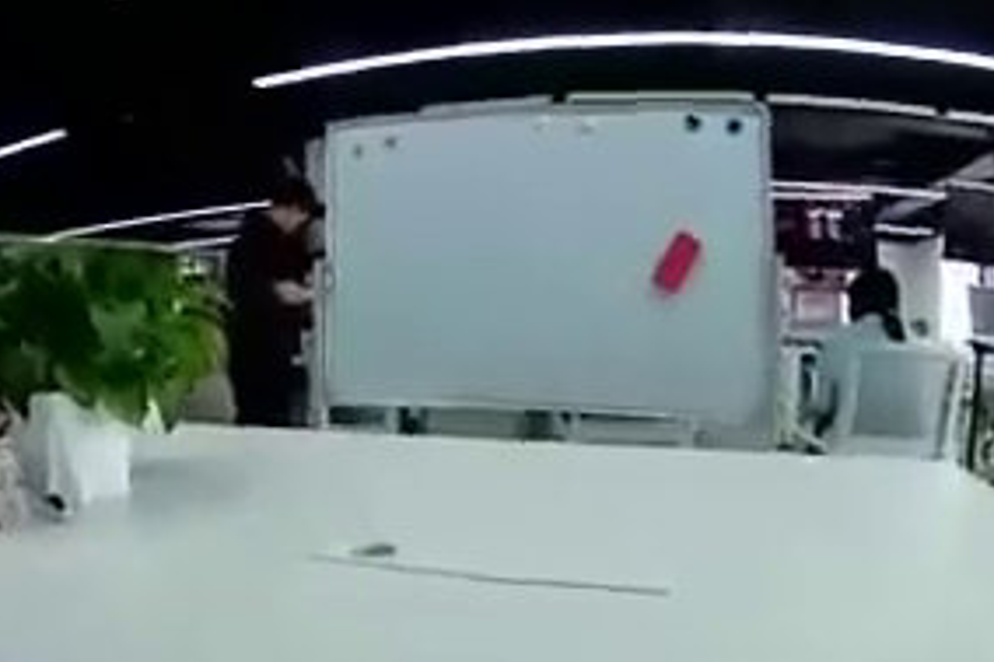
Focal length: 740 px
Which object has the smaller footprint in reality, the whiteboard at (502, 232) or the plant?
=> the plant
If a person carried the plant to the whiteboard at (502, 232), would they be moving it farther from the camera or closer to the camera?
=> farther
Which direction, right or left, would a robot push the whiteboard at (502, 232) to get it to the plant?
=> left
